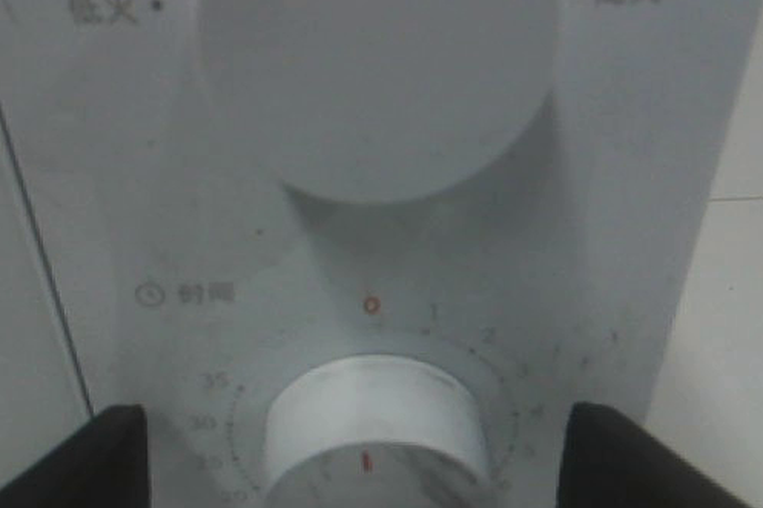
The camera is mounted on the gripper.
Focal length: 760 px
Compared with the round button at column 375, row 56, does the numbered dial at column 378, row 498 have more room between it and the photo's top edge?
Yes

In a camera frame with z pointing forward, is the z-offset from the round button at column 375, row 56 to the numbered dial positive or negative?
Positive

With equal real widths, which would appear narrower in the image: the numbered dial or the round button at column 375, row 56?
The numbered dial

